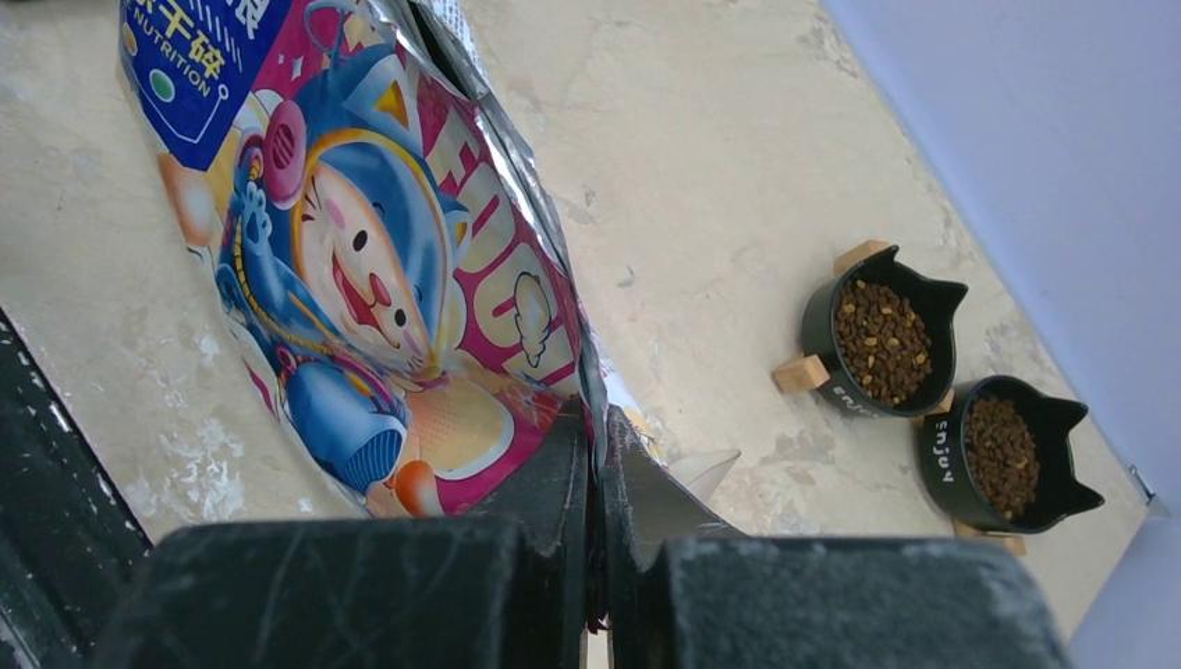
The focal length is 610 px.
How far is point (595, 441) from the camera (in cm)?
11.3
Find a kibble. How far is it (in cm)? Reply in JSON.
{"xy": [1002, 449], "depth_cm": 50.5}
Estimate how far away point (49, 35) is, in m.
0.361
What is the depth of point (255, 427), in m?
0.352
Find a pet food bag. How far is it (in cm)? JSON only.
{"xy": [362, 208], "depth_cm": 17.8}
